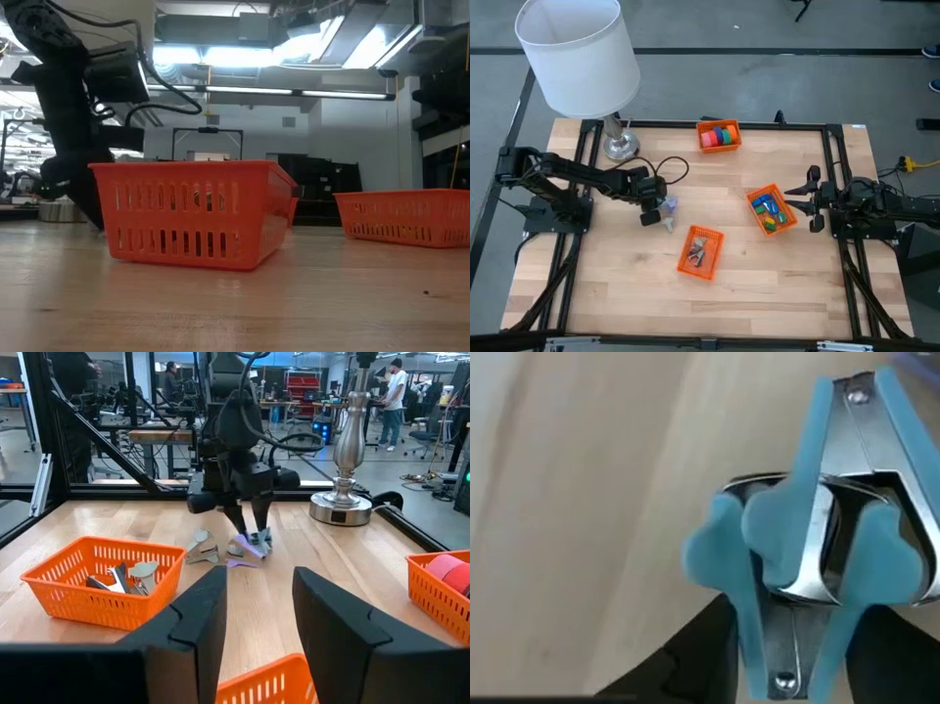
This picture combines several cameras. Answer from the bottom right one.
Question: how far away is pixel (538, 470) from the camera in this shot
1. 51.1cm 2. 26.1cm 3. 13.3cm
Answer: 3

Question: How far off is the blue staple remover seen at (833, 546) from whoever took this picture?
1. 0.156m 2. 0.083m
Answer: 2

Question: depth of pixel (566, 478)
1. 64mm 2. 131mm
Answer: 2

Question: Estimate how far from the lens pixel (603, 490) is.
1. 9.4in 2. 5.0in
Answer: 2

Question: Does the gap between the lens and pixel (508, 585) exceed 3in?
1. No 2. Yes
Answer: 2

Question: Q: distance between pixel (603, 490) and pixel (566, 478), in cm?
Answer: 1.2cm

